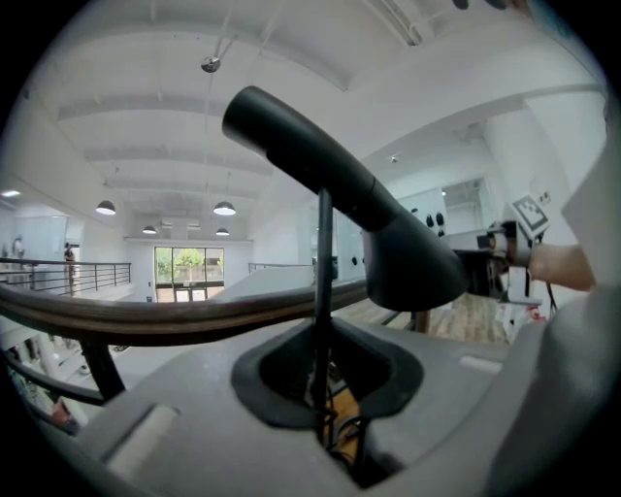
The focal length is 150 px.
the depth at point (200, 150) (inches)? 99.6 inches.
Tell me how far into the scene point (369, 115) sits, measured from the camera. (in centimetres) 131.2 centimetres.
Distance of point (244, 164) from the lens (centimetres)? 336.6 centimetres.
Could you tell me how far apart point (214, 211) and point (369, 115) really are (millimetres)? 3428 millimetres.
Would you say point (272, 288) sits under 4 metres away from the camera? Yes.
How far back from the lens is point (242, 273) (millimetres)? 6117 millimetres.
